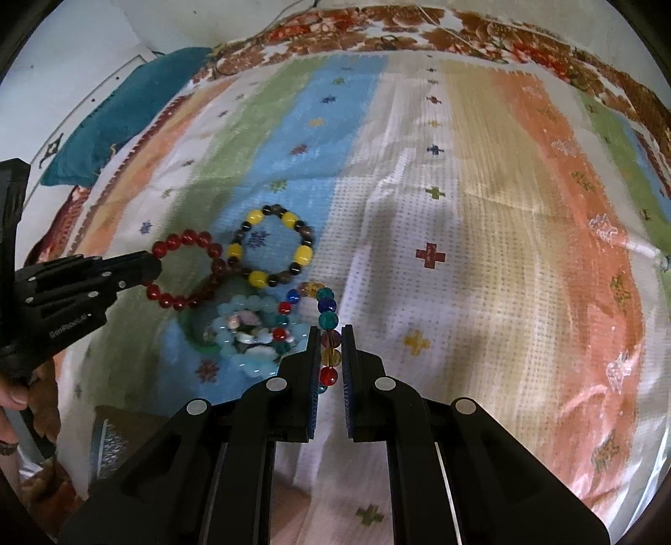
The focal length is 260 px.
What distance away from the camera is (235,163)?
0.275 metres

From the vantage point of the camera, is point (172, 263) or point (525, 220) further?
point (172, 263)

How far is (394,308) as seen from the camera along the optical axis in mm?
159

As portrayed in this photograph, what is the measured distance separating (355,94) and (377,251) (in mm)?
257

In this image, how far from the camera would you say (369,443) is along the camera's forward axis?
4.93 inches

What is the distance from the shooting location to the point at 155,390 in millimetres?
167

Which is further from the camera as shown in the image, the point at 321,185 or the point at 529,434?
the point at 321,185

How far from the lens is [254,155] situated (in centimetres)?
27.2

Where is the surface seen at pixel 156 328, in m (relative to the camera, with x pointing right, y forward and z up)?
(-0.165, 0.193, -0.050)

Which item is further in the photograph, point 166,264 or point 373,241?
point 166,264

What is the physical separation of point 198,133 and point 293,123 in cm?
19.0

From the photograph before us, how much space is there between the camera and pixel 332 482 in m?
0.119

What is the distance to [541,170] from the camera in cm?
17.9

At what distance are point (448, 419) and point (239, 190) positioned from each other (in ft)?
0.869

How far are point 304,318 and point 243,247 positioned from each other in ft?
0.291

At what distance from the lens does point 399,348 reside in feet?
0.486

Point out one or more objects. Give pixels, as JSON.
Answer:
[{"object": "red bead bracelet", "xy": [184, 268]}]

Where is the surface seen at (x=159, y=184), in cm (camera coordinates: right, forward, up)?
(-26.3, 30.4, 13.4)
